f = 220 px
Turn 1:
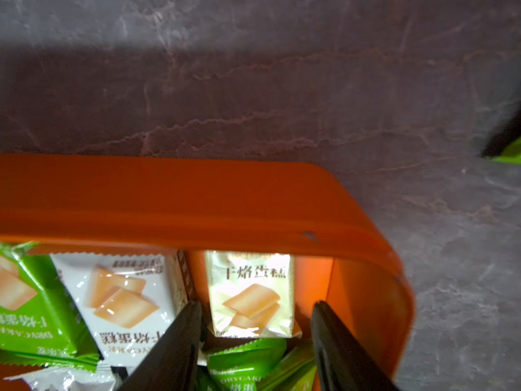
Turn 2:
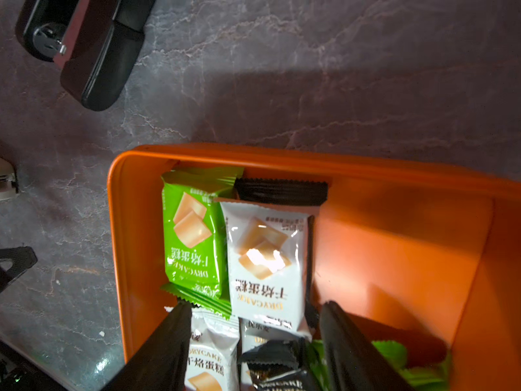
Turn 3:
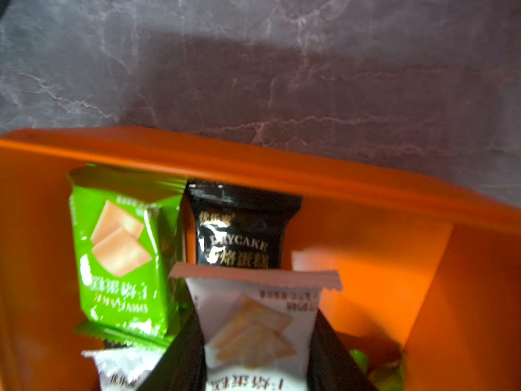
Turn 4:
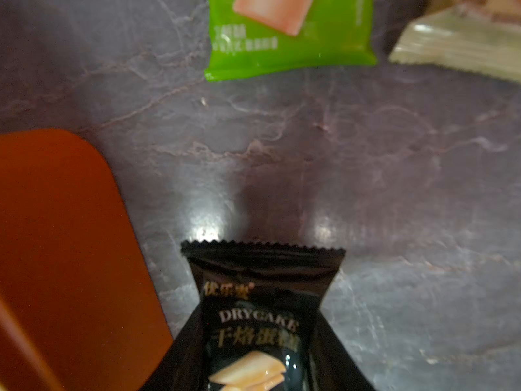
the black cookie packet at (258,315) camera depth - 76 mm
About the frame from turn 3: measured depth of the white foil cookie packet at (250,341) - 78 mm
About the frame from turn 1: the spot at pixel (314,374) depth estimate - 130 mm
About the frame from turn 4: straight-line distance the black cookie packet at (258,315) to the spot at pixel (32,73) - 120 mm
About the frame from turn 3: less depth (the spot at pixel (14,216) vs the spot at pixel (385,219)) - the spot at pixel (14,216)
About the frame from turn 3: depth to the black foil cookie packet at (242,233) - 101 mm
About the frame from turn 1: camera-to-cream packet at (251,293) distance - 110 mm
